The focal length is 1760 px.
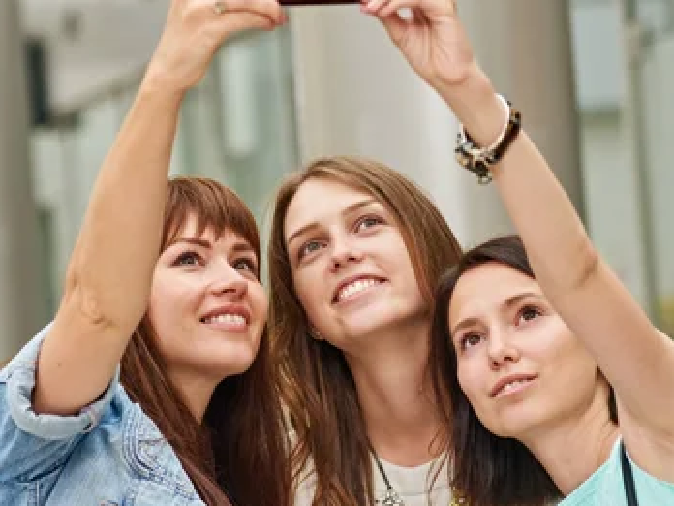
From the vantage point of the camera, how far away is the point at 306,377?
3172mm

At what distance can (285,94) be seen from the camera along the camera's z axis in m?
11.7

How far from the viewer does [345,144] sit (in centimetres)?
386

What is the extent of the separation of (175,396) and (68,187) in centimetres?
1452

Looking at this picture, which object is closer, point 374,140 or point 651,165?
point 374,140

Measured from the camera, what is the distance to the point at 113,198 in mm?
2198

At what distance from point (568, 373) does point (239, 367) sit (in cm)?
50

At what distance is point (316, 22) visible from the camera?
154 inches

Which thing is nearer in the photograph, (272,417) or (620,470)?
(620,470)

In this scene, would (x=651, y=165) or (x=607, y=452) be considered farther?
(x=651, y=165)

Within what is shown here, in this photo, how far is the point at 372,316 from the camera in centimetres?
298

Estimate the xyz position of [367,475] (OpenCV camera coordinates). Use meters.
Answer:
(0.05, 0.39, 3.04)

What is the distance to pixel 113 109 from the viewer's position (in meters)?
15.2

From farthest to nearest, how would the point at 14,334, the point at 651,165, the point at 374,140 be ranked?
the point at 14,334 → the point at 651,165 → the point at 374,140

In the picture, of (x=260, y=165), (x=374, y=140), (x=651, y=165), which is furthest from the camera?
(x=260, y=165)

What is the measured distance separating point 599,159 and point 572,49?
3355 mm

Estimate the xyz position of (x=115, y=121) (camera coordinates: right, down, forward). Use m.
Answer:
(-1.89, -1.12, 15.10)

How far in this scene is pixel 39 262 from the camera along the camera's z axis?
9.76 metres

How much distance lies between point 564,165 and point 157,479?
1.71m

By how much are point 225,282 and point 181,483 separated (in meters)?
0.35

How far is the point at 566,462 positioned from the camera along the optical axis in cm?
269

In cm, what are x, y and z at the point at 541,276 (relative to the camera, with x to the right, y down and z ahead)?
(26, 3, 226)

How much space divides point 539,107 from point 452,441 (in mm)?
1078
